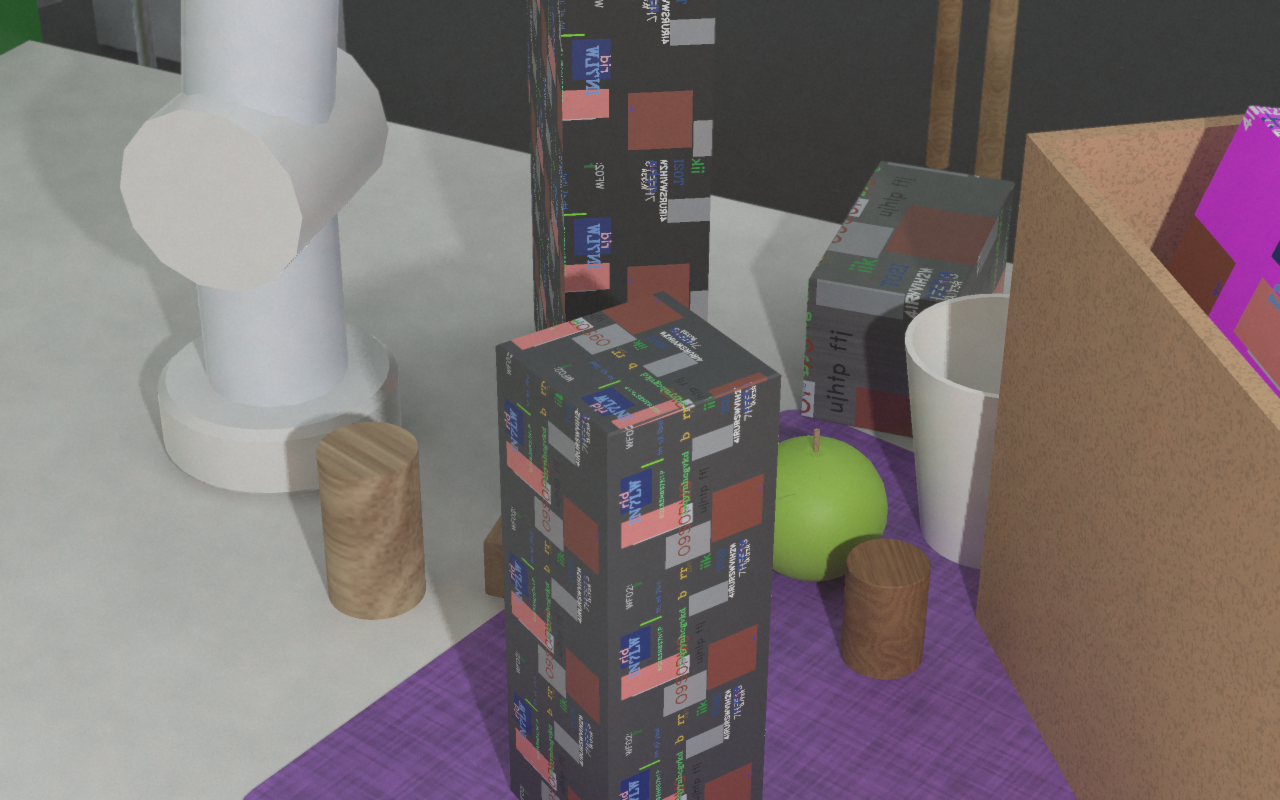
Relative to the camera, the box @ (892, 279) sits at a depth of 1.011 meters.
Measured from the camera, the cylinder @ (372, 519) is 0.893 meters away.
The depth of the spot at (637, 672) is 0.737 meters.
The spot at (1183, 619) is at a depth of 0.715 meters.
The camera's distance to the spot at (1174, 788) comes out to 0.736 meters.
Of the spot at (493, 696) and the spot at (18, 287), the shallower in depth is the spot at (493, 696).
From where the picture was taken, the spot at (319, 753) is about 0.846 meters away.
